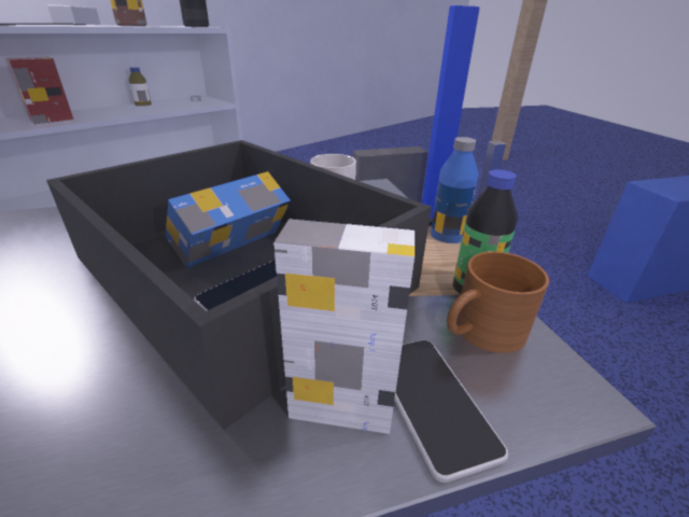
**Question:** Range to the box @ (342, 320)?
**Answer:** approximately 27.6 centimeters

**Question:** Could you estimate how far the bottle @ (488, 223) is from the camera?
**Answer:** approximately 44.6 centimeters

**Question:** please estimate depth for the surface at (17, 98)
**Answer:** approximately 114.6 centimeters

